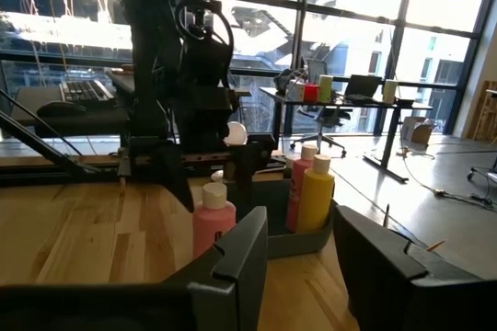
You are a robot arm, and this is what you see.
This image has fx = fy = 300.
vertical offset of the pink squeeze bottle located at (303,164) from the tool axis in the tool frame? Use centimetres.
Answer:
12.0 down
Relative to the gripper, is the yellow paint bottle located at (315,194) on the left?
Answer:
No
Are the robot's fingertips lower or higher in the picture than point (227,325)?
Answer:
Higher
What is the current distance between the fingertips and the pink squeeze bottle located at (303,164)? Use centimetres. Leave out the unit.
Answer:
39.8
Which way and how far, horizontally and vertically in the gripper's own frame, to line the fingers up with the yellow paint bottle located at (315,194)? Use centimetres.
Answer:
4.9 right, 15.3 down
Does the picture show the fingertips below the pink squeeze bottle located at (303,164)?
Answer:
Yes
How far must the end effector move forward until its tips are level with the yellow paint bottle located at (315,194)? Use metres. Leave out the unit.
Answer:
0.329
